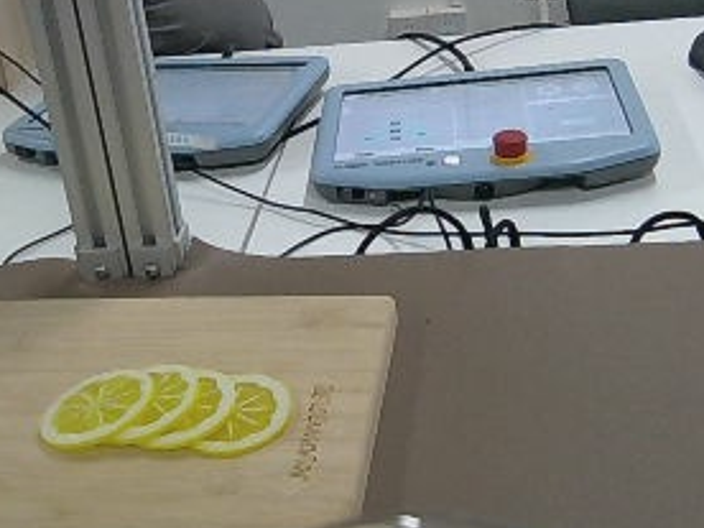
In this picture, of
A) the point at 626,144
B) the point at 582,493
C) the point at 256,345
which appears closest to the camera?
the point at 582,493

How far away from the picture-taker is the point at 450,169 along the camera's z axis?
1004mm

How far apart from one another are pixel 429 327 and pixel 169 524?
20.2cm

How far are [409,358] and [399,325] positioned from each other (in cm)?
3.4

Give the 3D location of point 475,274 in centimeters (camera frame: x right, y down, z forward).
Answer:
(7.3, 0.6, 70.5)

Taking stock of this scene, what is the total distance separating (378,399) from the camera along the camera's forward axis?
59.2 cm

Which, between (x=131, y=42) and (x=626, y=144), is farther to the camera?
(x=626, y=144)

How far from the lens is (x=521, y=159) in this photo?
99.3 centimetres

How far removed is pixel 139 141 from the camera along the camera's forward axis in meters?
0.686

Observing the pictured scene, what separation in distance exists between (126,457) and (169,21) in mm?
1007

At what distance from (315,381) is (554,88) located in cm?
61.7

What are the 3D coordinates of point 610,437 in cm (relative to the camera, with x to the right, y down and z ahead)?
(12.1, 8.0, 56.8)

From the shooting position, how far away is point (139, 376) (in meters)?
0.601

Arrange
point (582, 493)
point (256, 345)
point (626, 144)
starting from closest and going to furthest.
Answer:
point (582, 493) → point (256, 345) → point (626, 144)

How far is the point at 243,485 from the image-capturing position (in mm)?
538

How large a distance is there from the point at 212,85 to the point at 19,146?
0.689ft

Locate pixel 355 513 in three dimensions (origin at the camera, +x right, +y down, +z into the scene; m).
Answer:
(0.001, 0.106, 0.517)

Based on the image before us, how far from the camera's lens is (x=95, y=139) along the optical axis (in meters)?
0.686

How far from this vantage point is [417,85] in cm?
117.3

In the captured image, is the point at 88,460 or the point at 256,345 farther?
the point at 256,345

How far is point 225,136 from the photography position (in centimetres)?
111.8

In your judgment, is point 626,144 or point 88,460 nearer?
point 88,460

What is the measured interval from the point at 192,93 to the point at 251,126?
0.124m
